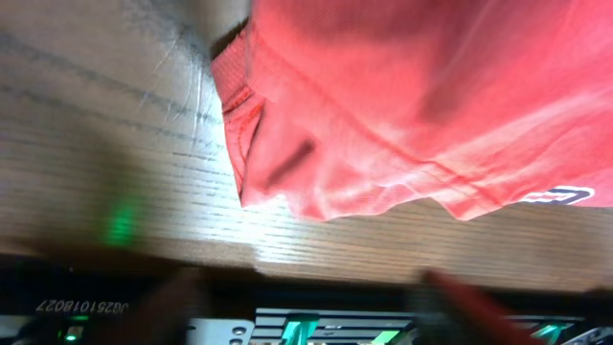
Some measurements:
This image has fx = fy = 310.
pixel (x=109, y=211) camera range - 157 millimetres
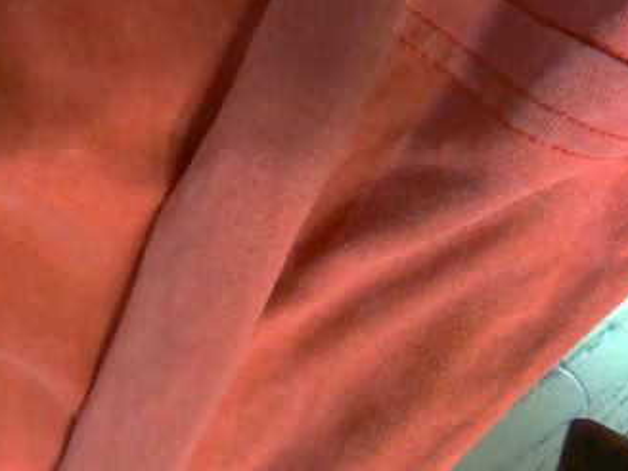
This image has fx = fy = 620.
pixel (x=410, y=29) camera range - 140 millimetres
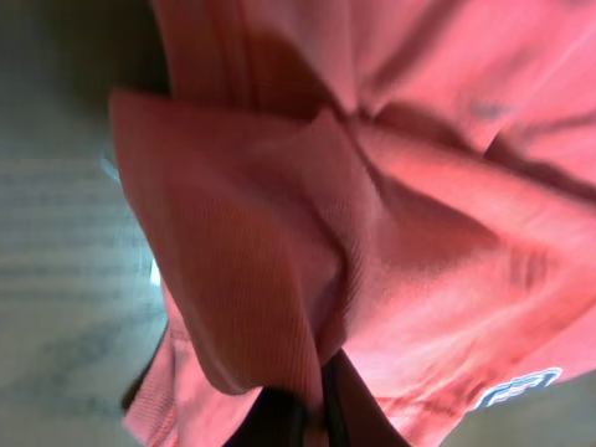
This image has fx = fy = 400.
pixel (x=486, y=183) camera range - 147 millimetres
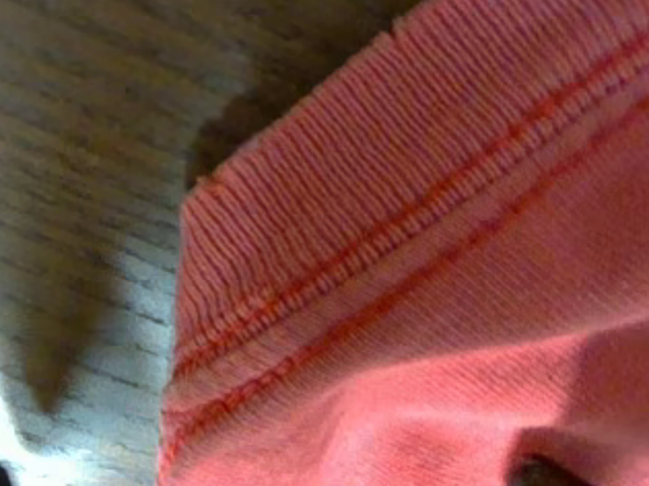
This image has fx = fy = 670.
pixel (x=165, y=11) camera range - 66 millimetres
